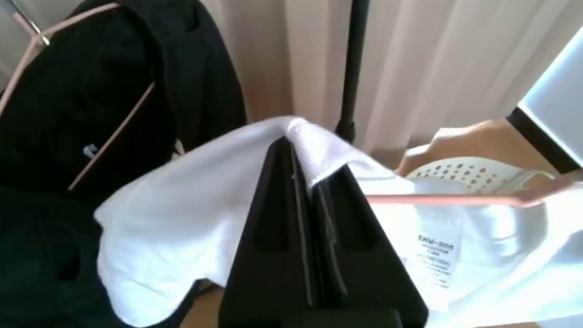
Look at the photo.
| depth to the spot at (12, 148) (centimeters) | 29 |
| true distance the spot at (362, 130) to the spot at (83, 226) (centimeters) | 83 |
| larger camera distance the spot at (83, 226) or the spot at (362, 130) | spot at (362, 130) |
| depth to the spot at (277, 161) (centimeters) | 12 |
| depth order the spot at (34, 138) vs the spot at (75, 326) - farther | spot at (75, 326) |
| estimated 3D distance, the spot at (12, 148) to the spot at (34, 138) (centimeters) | 2 |
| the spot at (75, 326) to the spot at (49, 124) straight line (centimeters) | 25 |
